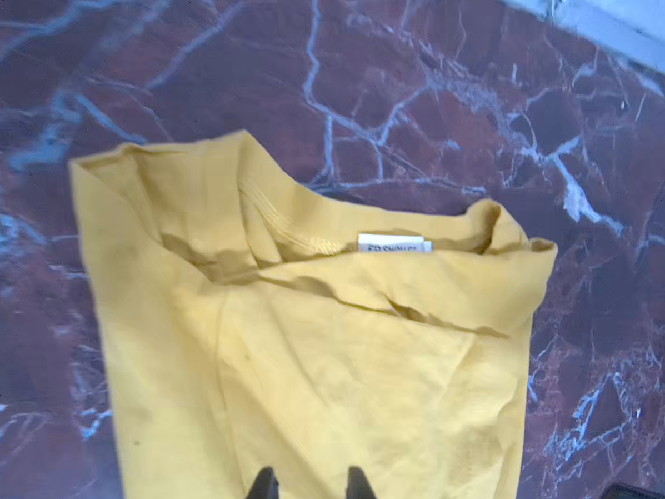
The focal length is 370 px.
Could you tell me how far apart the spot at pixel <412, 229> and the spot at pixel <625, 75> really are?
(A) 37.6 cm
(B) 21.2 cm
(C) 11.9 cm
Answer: B
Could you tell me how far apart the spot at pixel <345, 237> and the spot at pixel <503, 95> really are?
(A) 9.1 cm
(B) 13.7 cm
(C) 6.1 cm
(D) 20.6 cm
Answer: B
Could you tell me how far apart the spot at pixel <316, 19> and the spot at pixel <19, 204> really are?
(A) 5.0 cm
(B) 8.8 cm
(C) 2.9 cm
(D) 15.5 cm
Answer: D
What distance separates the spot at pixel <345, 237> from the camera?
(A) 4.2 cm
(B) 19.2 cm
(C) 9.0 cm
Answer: B
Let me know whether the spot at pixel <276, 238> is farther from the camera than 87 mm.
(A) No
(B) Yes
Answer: B
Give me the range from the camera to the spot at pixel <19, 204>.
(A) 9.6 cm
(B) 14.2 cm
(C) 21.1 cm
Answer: B
